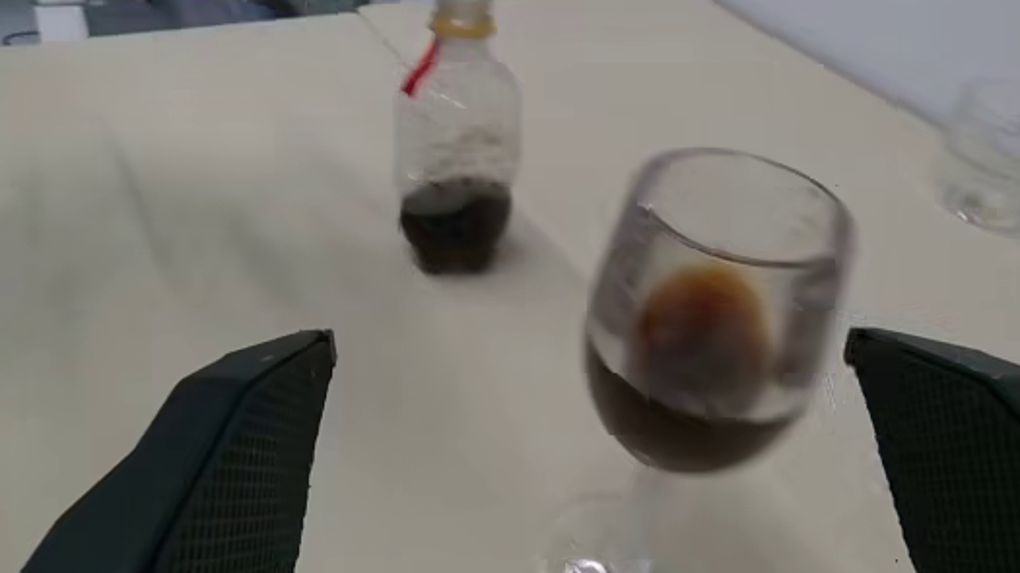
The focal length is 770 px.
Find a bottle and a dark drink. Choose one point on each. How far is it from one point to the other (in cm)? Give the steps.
Bottle: at (457, 105), depth: about 39.4 cm
Dark drink: at (453, 222), depth: about 42.5 cm
Gap across the image: about 5.8 cm
Depth gap = 42.5 - 39.4 = 3.1 cm
Straight-line distance = sqrt(gap across the image^2 + depth gap^2) = sqrt(5.8^2 + 3.1^2) = 6.6 cm
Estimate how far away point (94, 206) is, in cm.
46.7
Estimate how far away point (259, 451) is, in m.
0.076
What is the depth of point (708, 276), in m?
0.190
